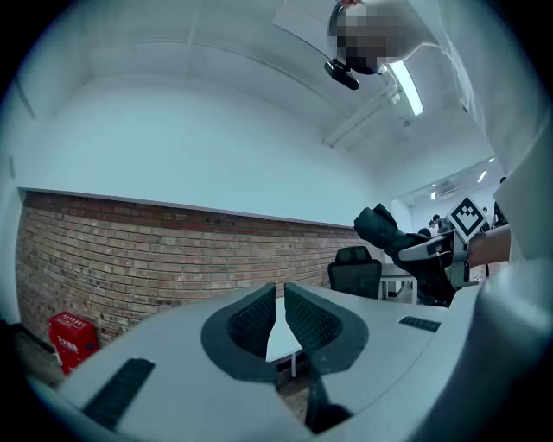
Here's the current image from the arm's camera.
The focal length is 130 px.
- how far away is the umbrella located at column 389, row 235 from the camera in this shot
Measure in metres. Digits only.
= 0.228
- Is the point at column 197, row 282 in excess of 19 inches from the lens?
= Yes.
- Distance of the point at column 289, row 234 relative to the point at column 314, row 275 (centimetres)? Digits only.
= 49.1
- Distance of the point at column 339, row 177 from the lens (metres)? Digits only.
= 1.741
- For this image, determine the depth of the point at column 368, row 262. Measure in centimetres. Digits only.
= 101.4
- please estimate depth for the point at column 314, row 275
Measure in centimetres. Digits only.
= 121.7
